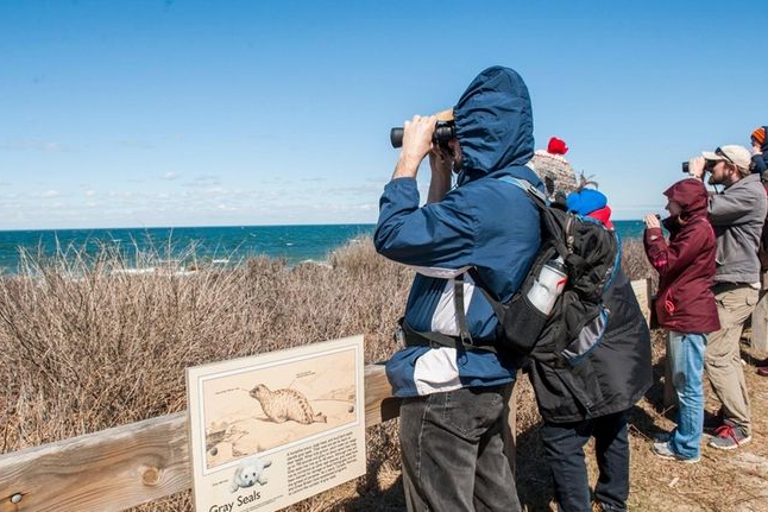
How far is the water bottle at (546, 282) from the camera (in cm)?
191.4
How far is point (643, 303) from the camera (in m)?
4.506
